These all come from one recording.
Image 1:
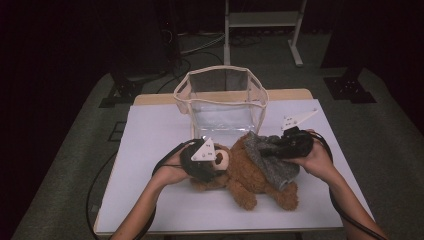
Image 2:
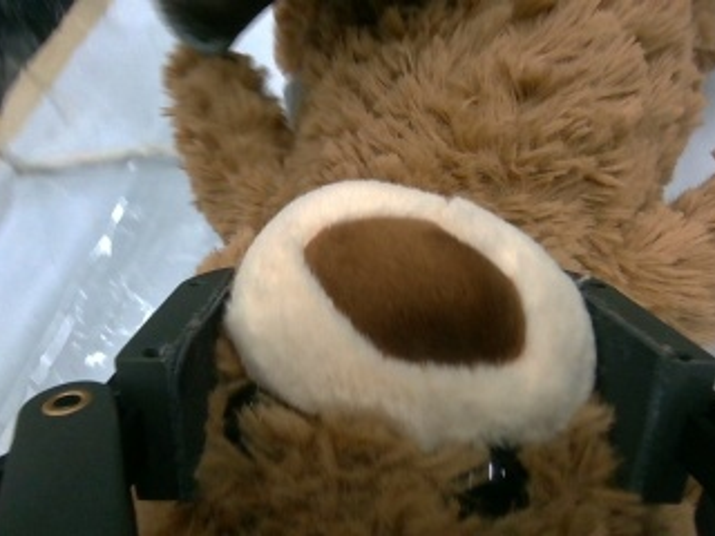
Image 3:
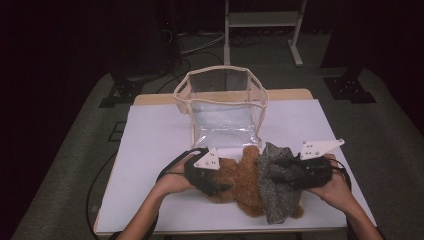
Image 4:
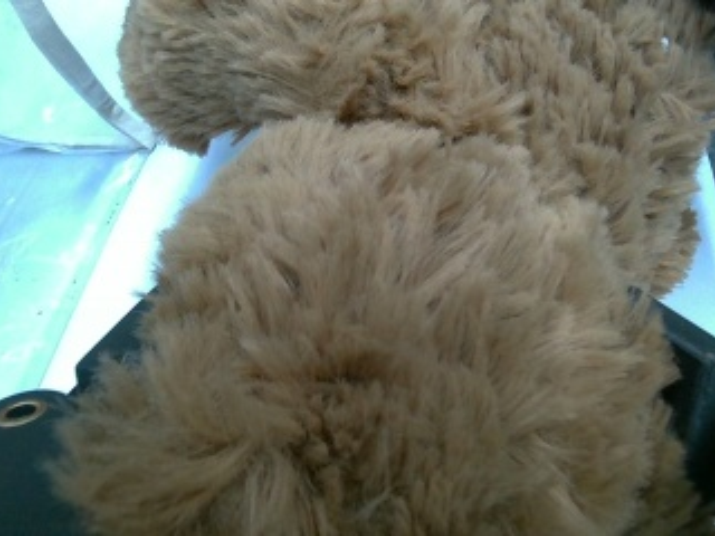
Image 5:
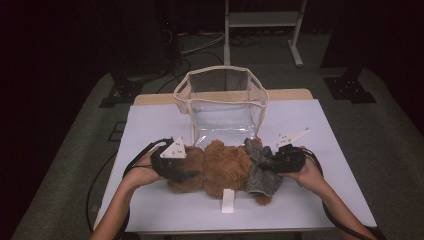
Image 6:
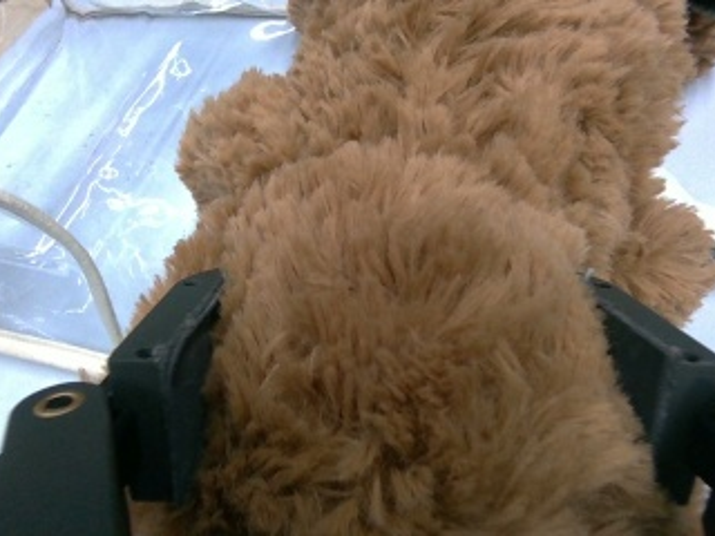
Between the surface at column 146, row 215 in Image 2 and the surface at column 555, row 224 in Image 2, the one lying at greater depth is the surface at column 146, row 215 in Image 2.
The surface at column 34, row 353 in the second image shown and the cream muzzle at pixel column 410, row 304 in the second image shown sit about 248 mm from each other.
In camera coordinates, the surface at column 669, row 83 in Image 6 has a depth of 139 mm.
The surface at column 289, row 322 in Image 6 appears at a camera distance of 79 mm.
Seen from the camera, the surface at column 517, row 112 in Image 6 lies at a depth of 111 mm.
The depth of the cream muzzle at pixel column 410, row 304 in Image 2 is 83 mm.
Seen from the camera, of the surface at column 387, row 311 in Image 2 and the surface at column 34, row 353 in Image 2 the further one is the surface at column 34, row 353 in Image 2.
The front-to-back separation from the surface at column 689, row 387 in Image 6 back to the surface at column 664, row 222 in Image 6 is 73 mm.
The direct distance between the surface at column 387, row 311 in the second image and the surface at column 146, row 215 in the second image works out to 240 mm.
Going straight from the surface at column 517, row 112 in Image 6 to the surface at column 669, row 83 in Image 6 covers 62 mm.
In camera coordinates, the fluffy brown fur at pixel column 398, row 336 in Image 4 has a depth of 65 mm.
